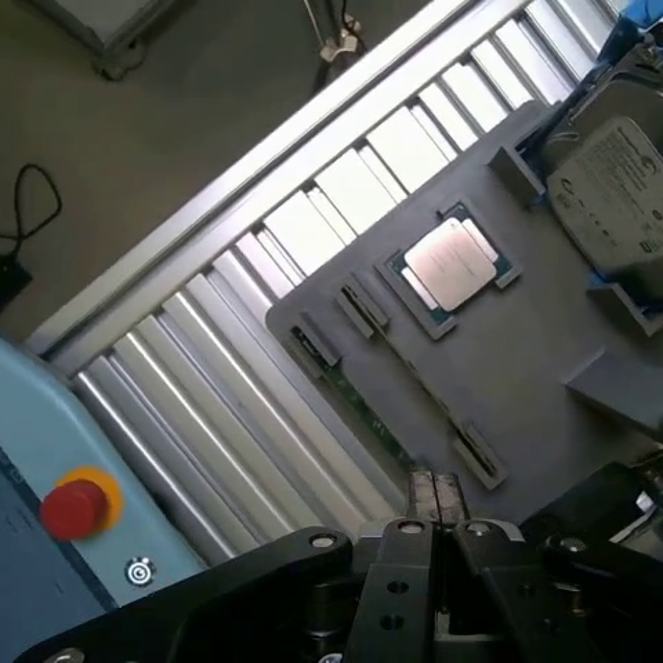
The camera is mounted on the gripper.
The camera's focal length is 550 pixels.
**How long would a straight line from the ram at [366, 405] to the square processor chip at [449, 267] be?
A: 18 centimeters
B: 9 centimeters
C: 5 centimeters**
B

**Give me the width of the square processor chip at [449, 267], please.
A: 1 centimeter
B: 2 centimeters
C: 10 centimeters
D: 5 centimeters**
D

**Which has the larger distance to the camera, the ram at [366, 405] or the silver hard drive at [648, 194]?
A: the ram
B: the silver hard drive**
A

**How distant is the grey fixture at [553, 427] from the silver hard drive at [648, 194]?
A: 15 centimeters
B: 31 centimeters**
A

